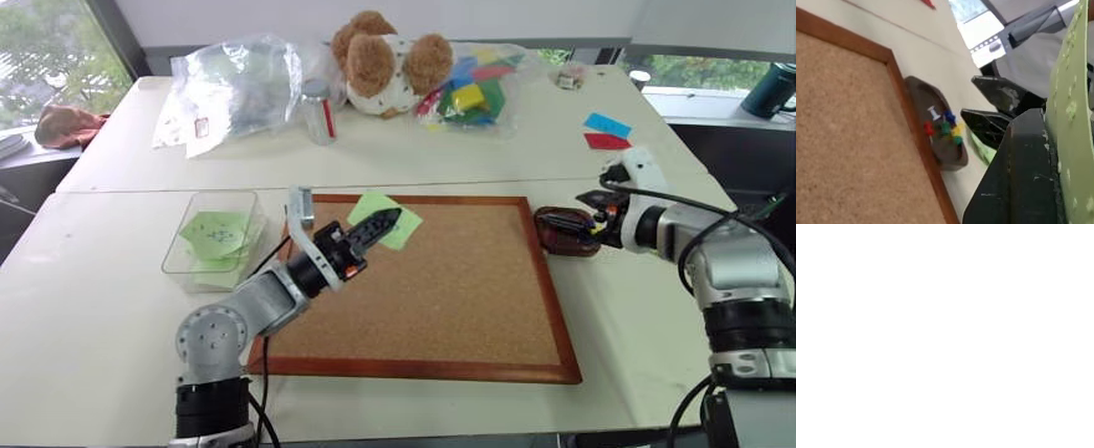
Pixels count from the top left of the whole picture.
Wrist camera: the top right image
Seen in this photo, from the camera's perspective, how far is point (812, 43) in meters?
0.27

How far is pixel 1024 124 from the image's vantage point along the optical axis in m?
0.08

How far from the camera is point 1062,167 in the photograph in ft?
0.23

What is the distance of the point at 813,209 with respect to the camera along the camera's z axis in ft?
0.67

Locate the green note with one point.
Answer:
(1075,154)

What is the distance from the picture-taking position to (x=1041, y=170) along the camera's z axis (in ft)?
0.23

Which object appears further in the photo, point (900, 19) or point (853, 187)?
point (900, 19)

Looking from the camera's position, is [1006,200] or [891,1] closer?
[1006,200]

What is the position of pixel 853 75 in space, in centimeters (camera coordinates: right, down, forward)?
(-6.3, -2.5, 29.9)

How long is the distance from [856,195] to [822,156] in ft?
0.10

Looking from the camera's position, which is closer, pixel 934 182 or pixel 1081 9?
pixel 1081 9

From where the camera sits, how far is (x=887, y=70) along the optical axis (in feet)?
1.17

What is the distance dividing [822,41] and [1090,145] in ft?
0.82

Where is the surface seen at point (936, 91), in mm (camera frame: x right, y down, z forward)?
(-8, -21, 422)

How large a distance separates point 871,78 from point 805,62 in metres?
0.07

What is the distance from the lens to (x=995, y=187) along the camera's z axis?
6.9 cm

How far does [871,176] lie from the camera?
0.850 feet

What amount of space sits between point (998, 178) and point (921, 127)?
0.29 metres
